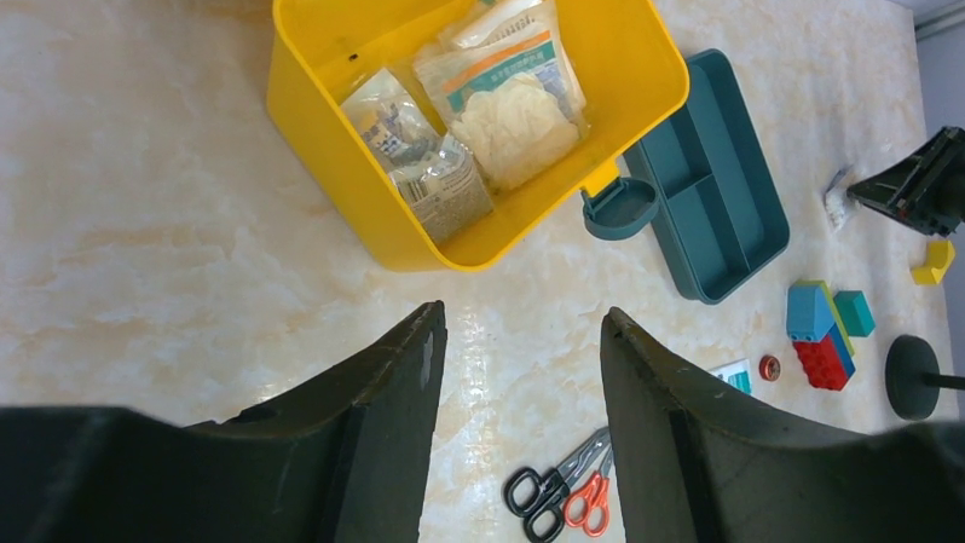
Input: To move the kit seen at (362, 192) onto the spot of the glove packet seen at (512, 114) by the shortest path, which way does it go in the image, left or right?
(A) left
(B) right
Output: B
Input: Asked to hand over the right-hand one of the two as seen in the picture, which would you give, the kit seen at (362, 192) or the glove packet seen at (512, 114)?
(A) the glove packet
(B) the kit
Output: A
